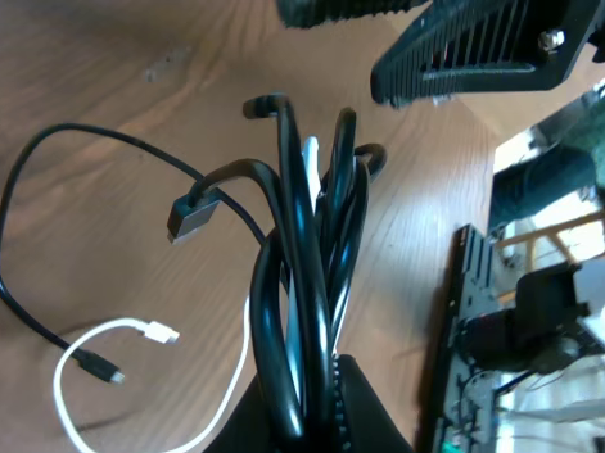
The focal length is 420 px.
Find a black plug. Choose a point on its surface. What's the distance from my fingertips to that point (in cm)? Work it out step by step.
Where the fingertips would meet: pixel (308, 379), depth ≈ 9.5 cm
Black plug: pixel (94, 363), depth ≈ 27.9 cm
Forward = object depth − fingertip depth = 27.9 − 9.5 = 18.4 cm
Right of the fingertips ≈ -14.6 cm
Down from the fingertips ≈ 5.6 cm
Total distance = √(forward² + right² + down²) = √(18.4² + (-14.6)² + 5.6²) = 24.1 cm
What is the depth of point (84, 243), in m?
0.31
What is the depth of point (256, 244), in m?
0.40
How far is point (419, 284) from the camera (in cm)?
52.3
